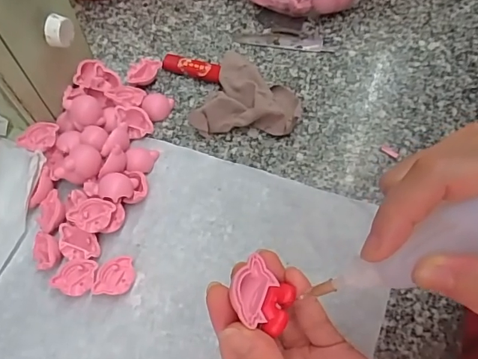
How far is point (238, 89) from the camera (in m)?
0.38
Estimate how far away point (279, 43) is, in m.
0.45
